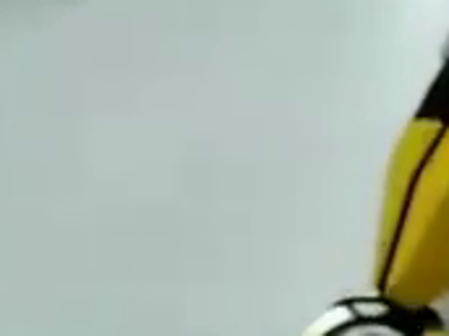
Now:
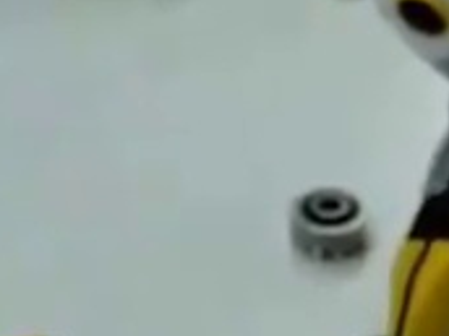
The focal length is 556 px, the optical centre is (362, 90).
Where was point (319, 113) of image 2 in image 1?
[295, 127]
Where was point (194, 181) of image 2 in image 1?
[97, 300]
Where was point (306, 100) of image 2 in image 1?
[270, 108]
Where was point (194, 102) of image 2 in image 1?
[95, 140]
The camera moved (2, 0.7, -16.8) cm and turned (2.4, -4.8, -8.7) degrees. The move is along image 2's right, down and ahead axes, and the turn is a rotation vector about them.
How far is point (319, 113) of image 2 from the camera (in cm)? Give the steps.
Match in image 1: (295, 127)
Lens distortion: small
Corrected for the turn = (295, 127) rotated by (-2.4, 4.8, 8.7) degrees = (335, 143)
Disparity in y = 143 - 113 = 30 px
Pixels from centre = 143 - 90 = 53 px
Depth = (focal length · move down - pixels from centre · move ahead) / disparity = (556 · 0.7 - 53 · (-16.8)) / 30 = (389.2 - (-890.4)) / 30 = 1279.6 / 30 = 42.7 cm
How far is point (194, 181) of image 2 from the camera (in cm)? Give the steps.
Match in image 1: (97, 300)
Lens distortion: too large to triangulate
Estimated depth ≈ 33.4 cm
